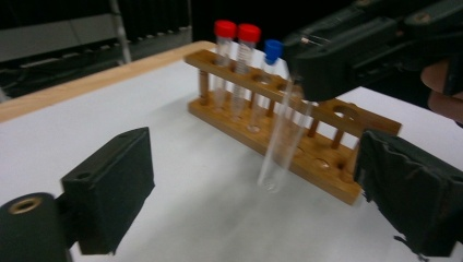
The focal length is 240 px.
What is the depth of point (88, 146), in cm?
28.2
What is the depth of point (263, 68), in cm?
24.2
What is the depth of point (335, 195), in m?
0.24
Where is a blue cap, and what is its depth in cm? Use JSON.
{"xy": [274, 46], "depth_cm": 22.5}
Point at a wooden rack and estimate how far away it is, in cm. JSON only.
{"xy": [323, 158], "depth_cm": 26.7}
